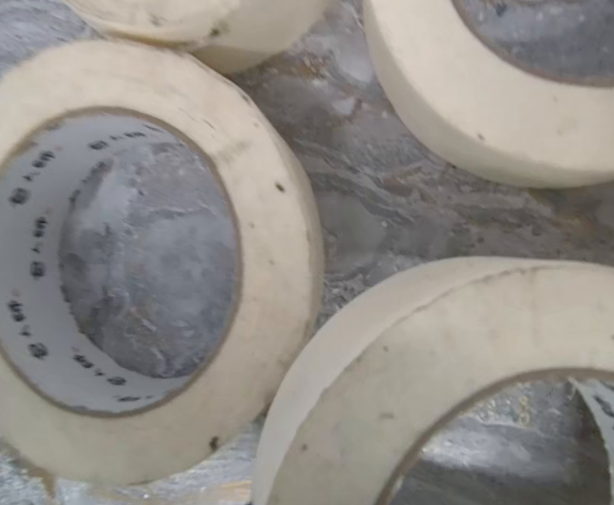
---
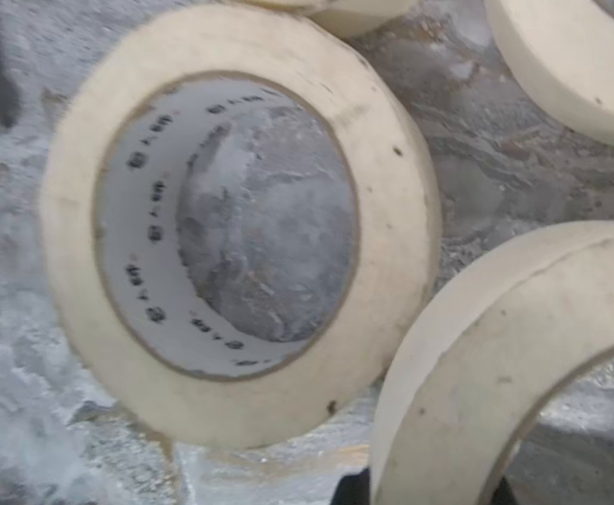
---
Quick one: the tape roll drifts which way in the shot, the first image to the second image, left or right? Right.
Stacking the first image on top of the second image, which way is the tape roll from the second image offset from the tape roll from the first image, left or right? Right.
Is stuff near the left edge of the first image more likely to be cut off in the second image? No.
